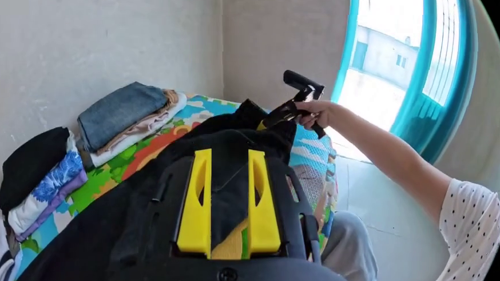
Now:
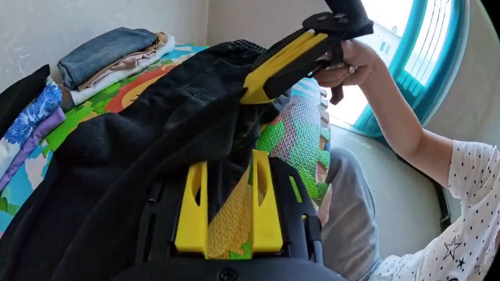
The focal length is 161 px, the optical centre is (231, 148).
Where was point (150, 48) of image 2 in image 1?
[162, 110]
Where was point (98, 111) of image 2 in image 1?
[116, 180]
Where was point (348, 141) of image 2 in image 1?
[369, 173]
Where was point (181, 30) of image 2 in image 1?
[197, 76]
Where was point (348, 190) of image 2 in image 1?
[348, 258]
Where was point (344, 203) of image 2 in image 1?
[343, 271]
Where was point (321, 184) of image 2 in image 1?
hidden
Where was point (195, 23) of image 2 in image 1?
[209, 65]
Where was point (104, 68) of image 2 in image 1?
[120, 133]
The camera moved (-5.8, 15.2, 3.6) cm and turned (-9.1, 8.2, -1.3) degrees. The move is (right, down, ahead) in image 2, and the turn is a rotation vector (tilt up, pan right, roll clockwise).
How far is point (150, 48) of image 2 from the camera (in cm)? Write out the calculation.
In image 1: (162, 110)
Lens distortion: too large to triangulate
Depth ≈ 59.1 cm
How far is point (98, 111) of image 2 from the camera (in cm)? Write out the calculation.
In image 1: (116, 180)
Lens distortion: too large to triangulate
Depth ≈ 41.2 cm
